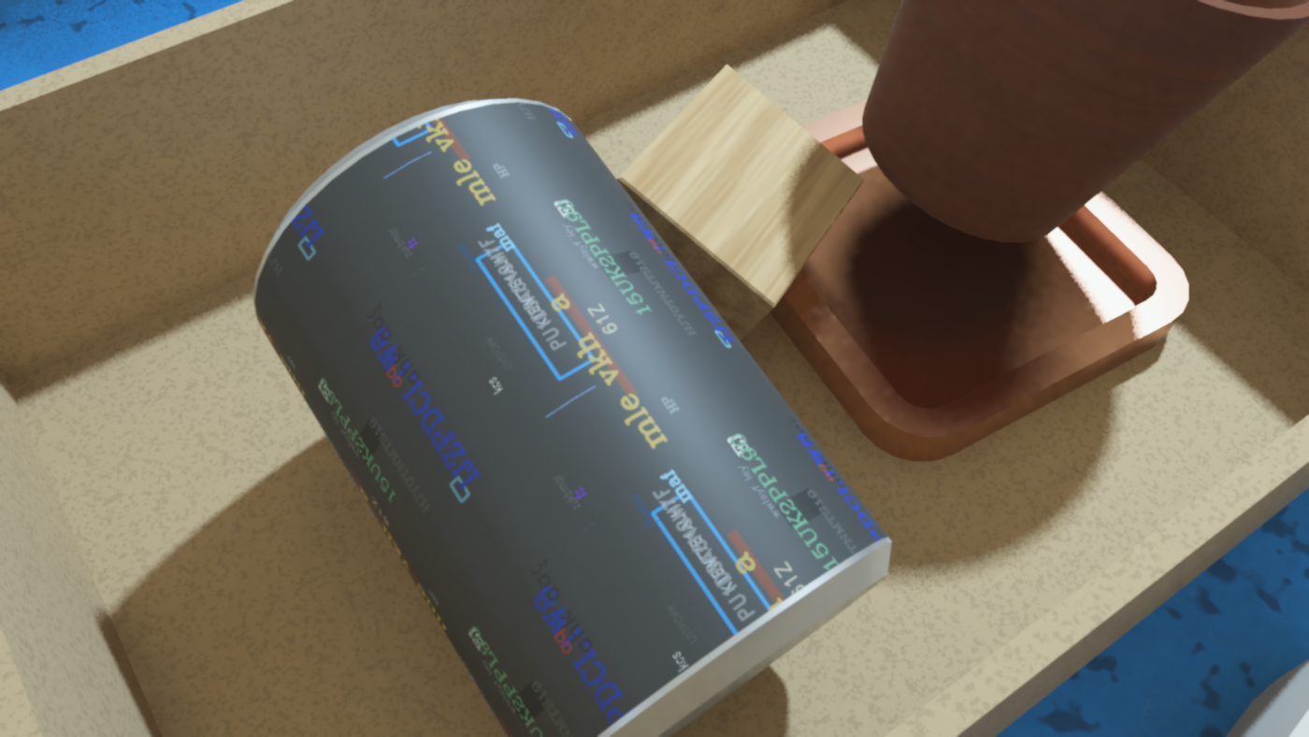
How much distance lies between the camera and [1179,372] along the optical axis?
0.275 m

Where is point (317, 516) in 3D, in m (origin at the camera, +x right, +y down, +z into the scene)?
(-0.076, 0.033, 0.248)

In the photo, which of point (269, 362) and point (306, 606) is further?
point (269, 362)

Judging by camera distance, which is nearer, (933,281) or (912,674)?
(912,674)

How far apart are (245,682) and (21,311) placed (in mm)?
102

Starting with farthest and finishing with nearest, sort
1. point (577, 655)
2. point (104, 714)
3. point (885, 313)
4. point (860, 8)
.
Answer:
1. point (860, 8)
2. point (885, 313)
3. point (104, 714)
4. point (577, 655)

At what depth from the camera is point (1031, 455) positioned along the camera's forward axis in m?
0.261

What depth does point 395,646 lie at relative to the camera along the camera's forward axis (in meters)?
0.232

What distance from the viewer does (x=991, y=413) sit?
0.253 meters

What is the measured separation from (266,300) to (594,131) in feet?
0.464

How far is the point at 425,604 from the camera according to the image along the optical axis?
237 millimetres

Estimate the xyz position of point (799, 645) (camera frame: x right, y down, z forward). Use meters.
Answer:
(0.031, 0.059, 0.234)

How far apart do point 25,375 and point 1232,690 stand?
284 mm

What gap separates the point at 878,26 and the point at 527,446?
230 mm

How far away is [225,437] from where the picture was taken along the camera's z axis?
0.848 ft

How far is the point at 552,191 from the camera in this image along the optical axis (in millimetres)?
190

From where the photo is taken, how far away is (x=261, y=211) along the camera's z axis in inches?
10.73
